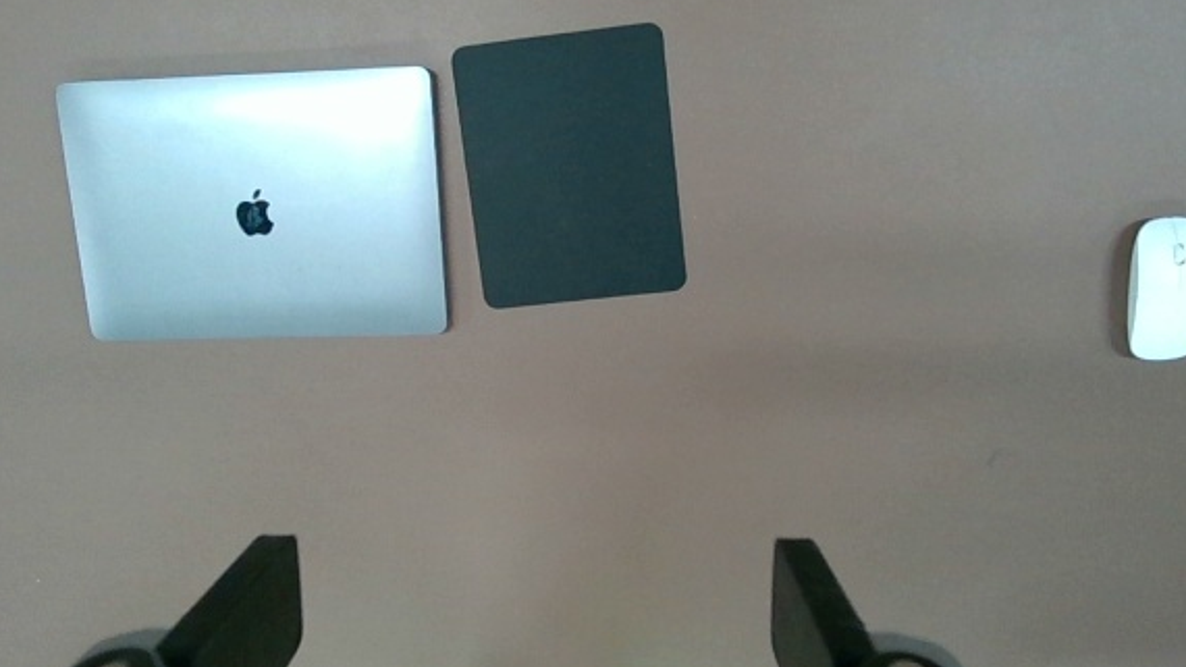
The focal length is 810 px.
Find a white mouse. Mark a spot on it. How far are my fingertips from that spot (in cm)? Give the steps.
Where the fingertips would meet: at (535, 579), depth ~ 16.4 cm
White mouse: at (1172, 271), depth ~ 60.1 cm
Forward = object depth - fingertip depth = 60.1 - 16.4 = 43.7 cm
Right of the fingertips ~ 45.2 cm
Down from the fingertips ~ -6.5 cm
Total distance = sqrt(forward**2 + right**2 + down**2) = sqrt(43.7**2 + 45.2**2 + (-6.5)**2) = 63.2 cm
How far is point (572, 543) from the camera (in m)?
0.686
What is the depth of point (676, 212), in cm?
63.3
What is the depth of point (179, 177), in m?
0.636
